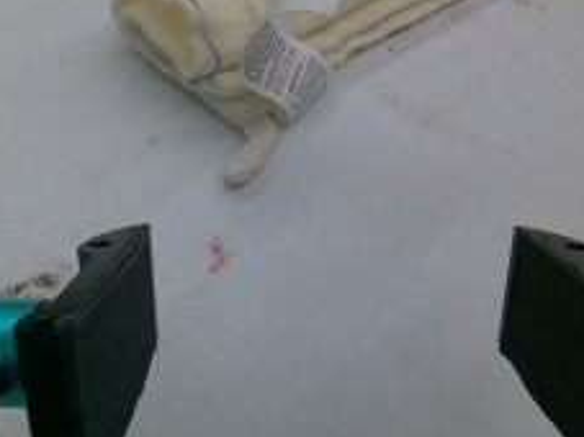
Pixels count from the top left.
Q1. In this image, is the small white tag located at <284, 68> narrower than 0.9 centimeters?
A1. No

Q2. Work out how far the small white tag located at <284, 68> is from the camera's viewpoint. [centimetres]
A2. Approx. 18 centimeters

